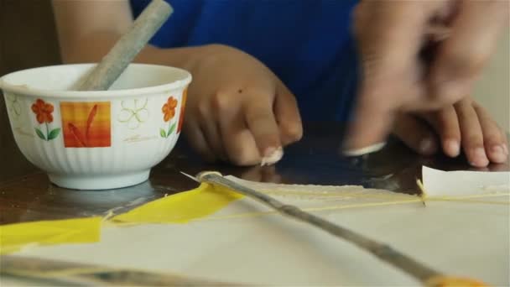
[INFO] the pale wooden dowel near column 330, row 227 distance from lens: 56 cm
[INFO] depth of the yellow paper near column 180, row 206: 61 cm
